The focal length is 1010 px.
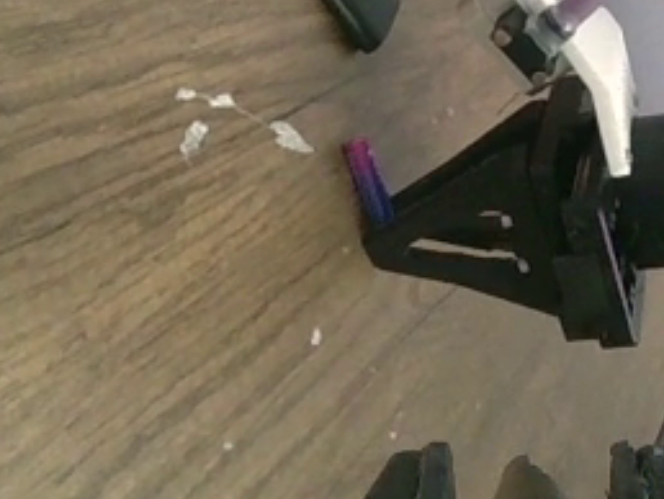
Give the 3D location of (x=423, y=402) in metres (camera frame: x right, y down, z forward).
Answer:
(0.038, 0.062, 0.422)

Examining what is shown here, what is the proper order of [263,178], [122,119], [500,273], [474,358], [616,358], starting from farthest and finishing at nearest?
[616,358] > [474,358] > [500,273] > [263,178] > [122,119]

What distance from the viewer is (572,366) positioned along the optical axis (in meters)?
0.551

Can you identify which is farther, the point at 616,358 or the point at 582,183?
the point at 616,358

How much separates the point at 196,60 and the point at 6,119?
0.256ft

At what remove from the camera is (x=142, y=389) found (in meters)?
0.303

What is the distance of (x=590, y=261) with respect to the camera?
1.092 ft

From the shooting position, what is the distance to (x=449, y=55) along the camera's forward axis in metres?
0.485

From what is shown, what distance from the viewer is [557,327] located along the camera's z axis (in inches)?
21.34

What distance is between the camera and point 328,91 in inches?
15.64

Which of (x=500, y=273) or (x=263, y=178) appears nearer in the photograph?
(x=263, y=178)

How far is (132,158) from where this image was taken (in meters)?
0.311

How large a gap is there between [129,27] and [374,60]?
138 mm

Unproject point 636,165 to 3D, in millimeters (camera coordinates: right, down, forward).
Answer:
(105, -28, 338)

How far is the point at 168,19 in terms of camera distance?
1.086 ft

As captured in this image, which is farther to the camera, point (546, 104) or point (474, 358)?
point (474, 358)

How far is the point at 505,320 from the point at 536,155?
16.0 centimetres

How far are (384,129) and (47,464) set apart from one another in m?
0.206

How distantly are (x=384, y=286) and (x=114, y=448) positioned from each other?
0.147 metres

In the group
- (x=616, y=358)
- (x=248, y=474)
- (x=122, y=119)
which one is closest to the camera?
(x=122, y=119)

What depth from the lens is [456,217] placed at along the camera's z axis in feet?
1.231

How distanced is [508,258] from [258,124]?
0.348 feet

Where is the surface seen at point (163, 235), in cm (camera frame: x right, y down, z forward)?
(-4.9, -0.5, 31.7)
